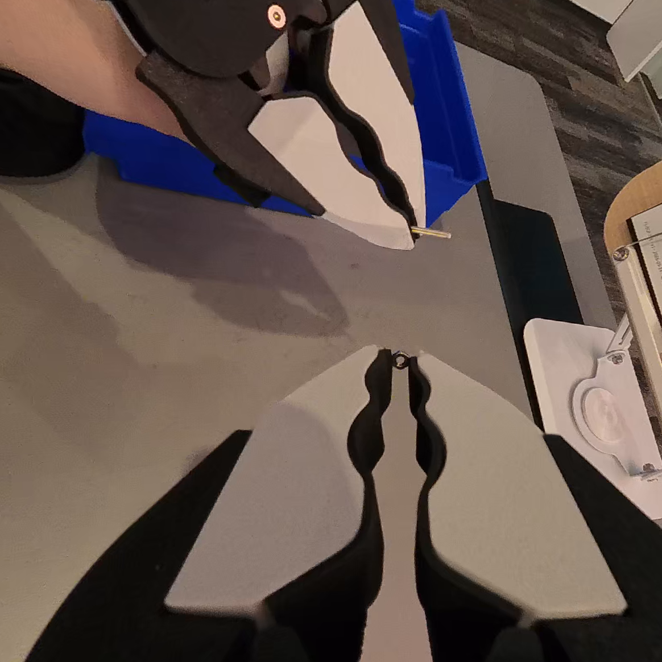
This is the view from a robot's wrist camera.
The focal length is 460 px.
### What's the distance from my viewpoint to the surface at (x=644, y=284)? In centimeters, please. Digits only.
34.1

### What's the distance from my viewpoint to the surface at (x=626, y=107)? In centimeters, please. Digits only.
268.0

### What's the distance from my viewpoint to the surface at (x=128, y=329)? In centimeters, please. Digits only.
34.8

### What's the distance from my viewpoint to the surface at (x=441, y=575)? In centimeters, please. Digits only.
6.2

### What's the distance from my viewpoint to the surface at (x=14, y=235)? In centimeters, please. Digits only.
35.6

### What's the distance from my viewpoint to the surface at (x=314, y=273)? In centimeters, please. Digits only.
42.2

